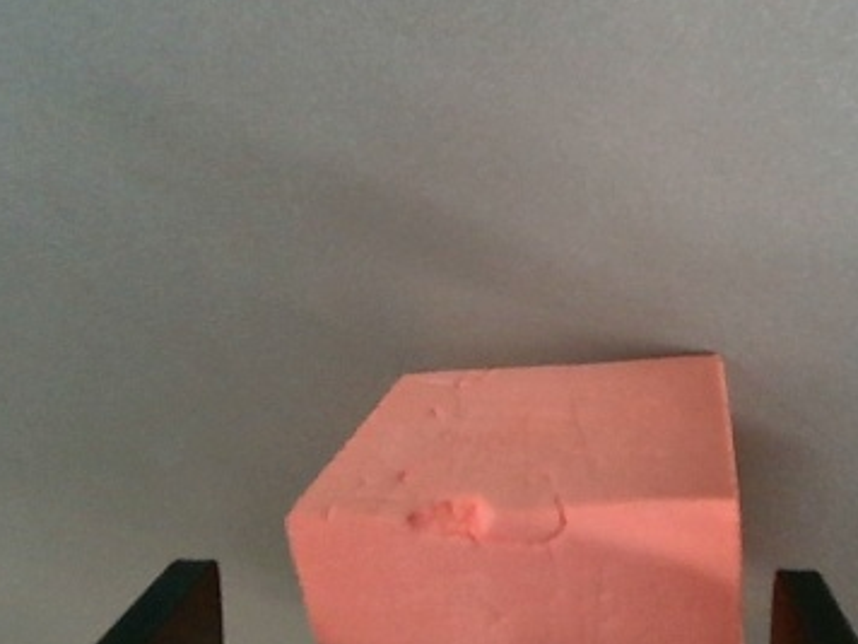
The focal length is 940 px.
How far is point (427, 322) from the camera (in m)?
0.18
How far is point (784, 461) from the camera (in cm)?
17.2
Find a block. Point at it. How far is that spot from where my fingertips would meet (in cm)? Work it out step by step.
Where the fingertips would meet: pixel (498, 621), depth ≈ 16.4 cm
Block: pixel (519, 541), depth ≈ 12.2 cm
Forward = object depth - fingertip depth = 12.2 - 16.4 = -4.2 cm
Right of the fingertips ≈ 0.5 cm
Down from the fingertips ≈ -2.7 cm
Straight-line distance = √(forward² + right² + down²) = √((-4.2)² + 0.5² + (-2.7)²) = 5.0 cm
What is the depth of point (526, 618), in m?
0.12
